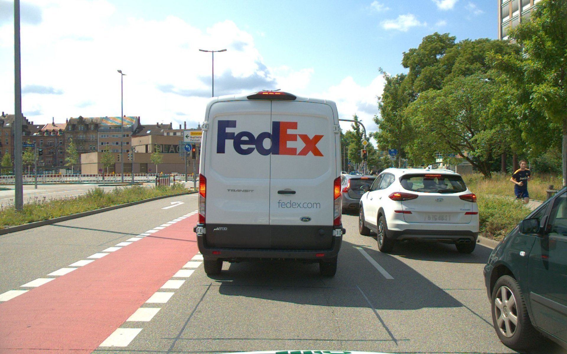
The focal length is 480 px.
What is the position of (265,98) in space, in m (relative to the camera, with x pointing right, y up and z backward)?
(-0.30, 0.95, -6.33)

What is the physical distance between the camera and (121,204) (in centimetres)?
1939

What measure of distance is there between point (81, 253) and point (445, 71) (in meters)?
62.8

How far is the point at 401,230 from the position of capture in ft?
29.7

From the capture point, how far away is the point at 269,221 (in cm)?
618

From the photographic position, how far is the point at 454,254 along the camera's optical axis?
902 cm

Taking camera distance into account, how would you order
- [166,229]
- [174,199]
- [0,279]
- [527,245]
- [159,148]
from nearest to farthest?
1. [527,245]
2. [0,279]
3. [166,229]
4. [174,199]
5. [159,148]

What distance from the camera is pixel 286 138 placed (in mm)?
6313

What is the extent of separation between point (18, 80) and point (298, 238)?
1155 cm

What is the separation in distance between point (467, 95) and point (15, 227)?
3220 cm

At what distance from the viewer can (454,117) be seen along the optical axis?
3493cm

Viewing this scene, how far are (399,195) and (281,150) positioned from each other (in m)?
3.63

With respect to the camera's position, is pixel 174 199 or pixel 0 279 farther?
pixel 174 199

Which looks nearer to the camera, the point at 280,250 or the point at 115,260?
the point at 280,250

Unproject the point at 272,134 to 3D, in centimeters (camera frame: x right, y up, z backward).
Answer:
(-21, 49, -629)

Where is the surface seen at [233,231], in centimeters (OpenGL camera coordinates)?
(-72, -71, -623)

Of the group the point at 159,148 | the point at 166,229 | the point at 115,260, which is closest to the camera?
the point at 115,260

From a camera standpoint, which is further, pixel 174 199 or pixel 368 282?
pixel 174 199

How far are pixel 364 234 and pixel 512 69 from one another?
16.7 feet

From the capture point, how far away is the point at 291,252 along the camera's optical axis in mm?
6116

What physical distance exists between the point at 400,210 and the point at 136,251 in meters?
5.11

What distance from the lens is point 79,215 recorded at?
15.1 m

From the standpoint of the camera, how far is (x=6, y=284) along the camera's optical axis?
6335 mm
